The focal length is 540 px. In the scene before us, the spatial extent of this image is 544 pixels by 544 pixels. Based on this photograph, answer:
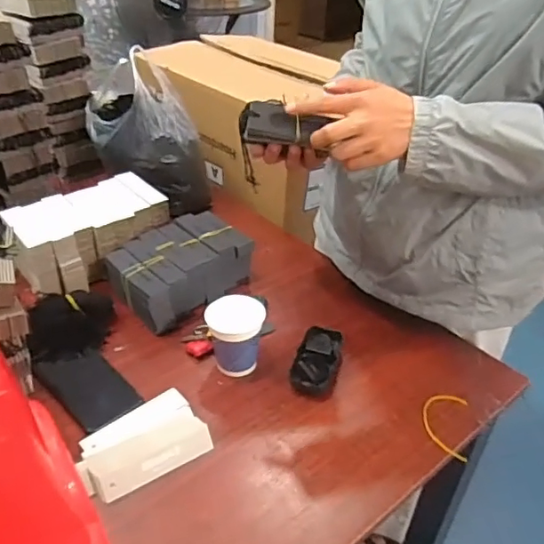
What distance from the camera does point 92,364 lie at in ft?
2.395

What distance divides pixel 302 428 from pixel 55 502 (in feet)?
0.937

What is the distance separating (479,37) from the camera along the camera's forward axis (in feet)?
1.930

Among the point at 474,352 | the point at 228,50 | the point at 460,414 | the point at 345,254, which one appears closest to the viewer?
the point at 460,414

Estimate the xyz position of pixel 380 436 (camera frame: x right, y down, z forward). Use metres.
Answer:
(0.130, 0.196, 0.649)

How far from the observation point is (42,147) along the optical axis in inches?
38.12

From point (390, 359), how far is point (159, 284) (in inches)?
13.43

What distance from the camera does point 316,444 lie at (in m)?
0.639

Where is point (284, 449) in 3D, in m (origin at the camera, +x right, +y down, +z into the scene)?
(0.015, 0.206, 0.632)

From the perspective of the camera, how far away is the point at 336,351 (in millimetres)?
759

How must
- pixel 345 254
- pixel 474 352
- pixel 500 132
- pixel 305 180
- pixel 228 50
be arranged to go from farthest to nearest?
1. pixel 228 50
2. pixel 305 180
3. pixel 345 254
4. pixel 474 352
5. pixel 500 132

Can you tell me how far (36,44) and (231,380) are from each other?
721mm

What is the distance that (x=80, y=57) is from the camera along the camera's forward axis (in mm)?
1047

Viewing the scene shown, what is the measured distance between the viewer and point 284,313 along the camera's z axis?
839 millimetres

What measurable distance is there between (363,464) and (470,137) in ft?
1.251

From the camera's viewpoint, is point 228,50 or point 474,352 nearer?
point 474,352

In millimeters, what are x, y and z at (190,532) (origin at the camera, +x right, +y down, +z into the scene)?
(-83, 265, 554)

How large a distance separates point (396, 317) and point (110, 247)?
1.515 ft

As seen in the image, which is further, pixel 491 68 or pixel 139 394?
pixel 139 394

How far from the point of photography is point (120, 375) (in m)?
0.711

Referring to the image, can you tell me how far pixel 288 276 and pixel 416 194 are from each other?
0.297 meters

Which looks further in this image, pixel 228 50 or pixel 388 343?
pixel 228 50

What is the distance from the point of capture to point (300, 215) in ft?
3.630
